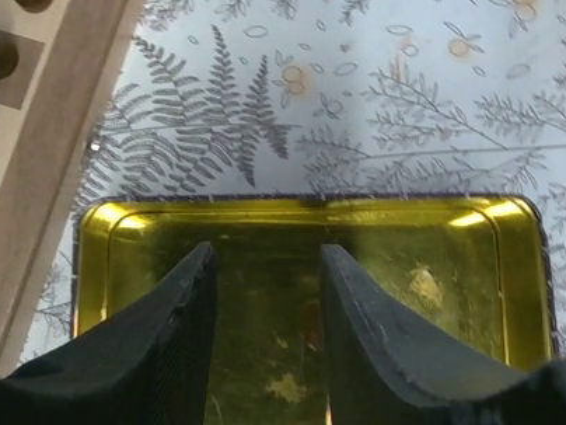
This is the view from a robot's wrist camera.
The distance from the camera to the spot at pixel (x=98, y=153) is 272 millimeters.
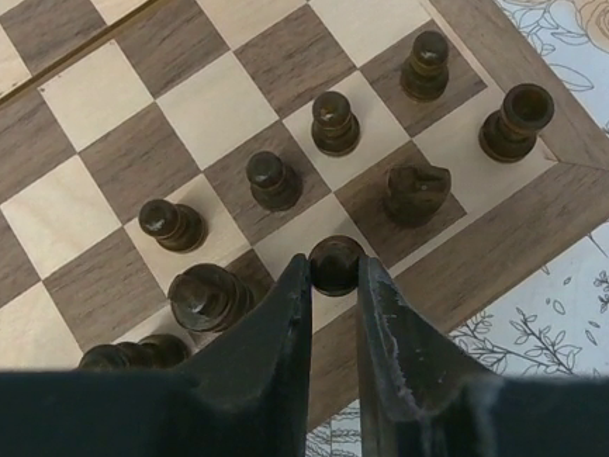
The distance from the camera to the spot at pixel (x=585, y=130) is 188 millimeters.
